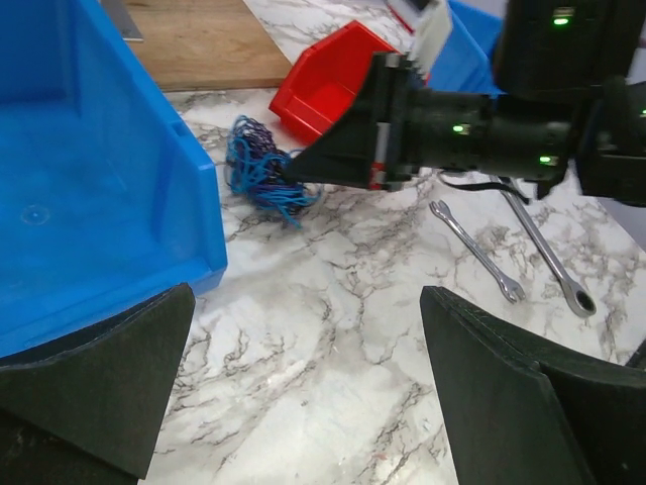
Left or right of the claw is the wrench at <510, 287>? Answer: Right for the wrench at <510, 287>.
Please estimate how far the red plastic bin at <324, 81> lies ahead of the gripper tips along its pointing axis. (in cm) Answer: About 39.9 centimeters, forward only.
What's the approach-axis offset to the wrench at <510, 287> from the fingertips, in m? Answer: Something like 0.170 meters.
